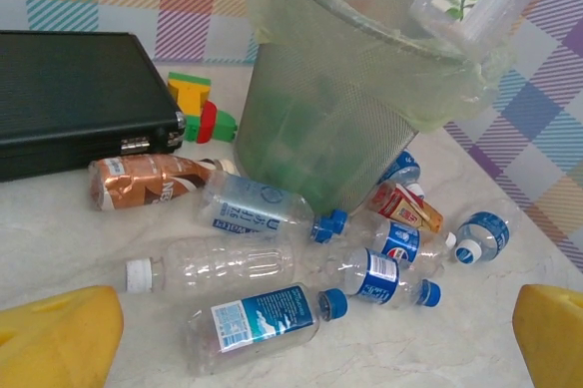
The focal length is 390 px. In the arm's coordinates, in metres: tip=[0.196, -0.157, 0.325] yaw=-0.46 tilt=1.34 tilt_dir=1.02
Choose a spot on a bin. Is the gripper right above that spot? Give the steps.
Bin: pixel (330, 99)
Spot straight below the gripper: below the image
Error right in the image: about 0.058 m
Error up in the image: about 0.290 m
Image right, in the arm's axes = (cos(yaw), sin(yaw)) = (cos(-0.46), sin(-0.46)) = (0.896, -0.444)
Image up, in the arm's axes = (-sin(yaw), cos(yaw)) = (0.444, 0.896)
Move = error right * image right + error up * image up = 0.058 * (0.896, -0.444) + 0.290 * (0.444, 0.896) = (0.181, 0.234) m
Target = tip + move = (0.196, -0.157) + (0.181, 0.234) = (0.377, 0.077) m
Distance to move = sqrt(0.181^2 + 0.234^2) = 0.296 m
Lined up (within 0.02 m)? 0.296 >= 0.02, so no
